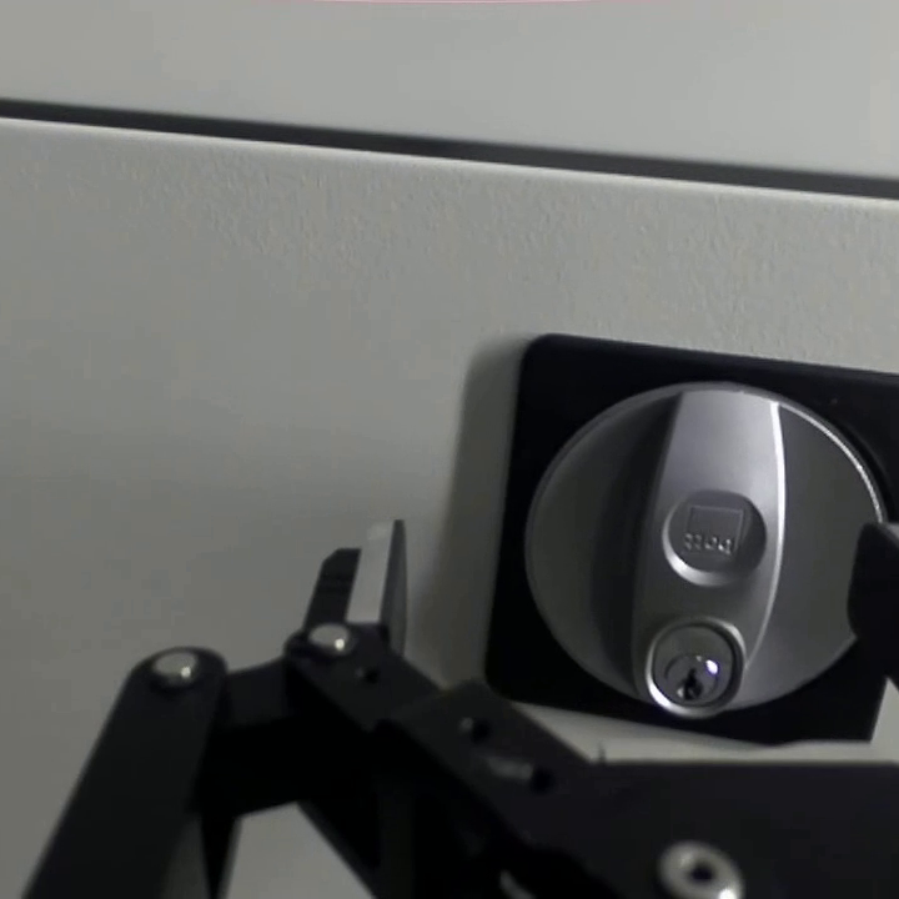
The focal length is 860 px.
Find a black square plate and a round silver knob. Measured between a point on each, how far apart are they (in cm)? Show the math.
Black square plate: at (890, 406), depth ≈ 18.1 cm
Round silver knob: at (721, 468), depth ≈ 18.0 cm
Offset in the image plane ≈ 3.9 cm
Depth offset = 18.1 - 18.0 = 0.1 cm
Straight-line distance = sqrt(offset in the image plane^2 + depth offset^2) = sqrt(3.9^2 + 0.1^2) = 3.9 cm
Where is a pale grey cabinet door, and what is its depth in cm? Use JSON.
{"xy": [46, 375], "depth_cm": 21.6}
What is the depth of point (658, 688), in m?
0.188
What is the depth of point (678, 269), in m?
0.187
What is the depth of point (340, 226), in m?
0.200
